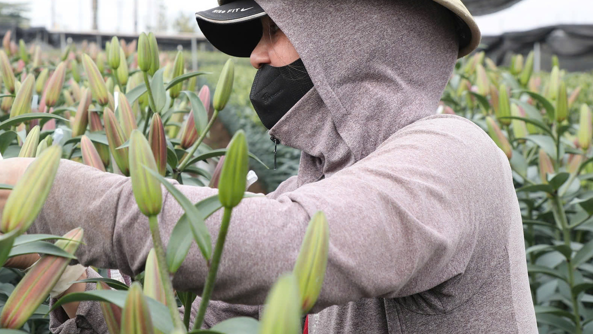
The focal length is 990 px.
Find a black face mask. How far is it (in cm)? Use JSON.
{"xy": [279, 90], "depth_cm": 109.8}
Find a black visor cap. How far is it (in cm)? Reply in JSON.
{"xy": [233, 27], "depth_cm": 120.5}
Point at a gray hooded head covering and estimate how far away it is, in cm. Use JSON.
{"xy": [358, 64], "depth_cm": 104.4}
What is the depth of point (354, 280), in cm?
80.5
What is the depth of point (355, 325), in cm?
106.4
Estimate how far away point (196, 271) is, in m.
0.790
